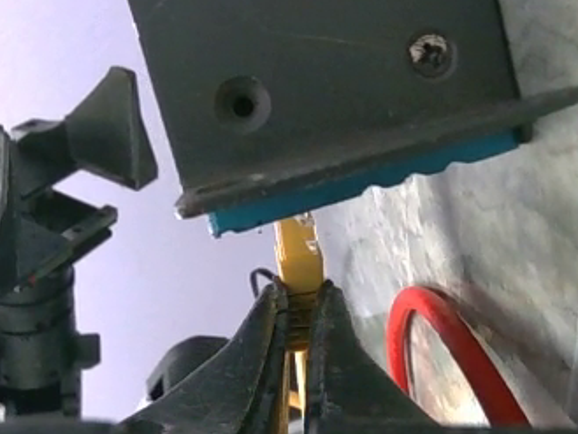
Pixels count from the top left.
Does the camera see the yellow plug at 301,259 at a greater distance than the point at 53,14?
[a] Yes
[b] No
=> [b]
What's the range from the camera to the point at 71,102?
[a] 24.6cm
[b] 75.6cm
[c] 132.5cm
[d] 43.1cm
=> [b]
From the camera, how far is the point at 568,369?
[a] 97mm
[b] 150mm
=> [a]
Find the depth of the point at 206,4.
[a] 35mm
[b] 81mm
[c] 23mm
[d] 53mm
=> [b]
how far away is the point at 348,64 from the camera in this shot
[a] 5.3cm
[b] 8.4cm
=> [b]
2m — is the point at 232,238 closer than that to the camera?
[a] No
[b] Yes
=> [b]
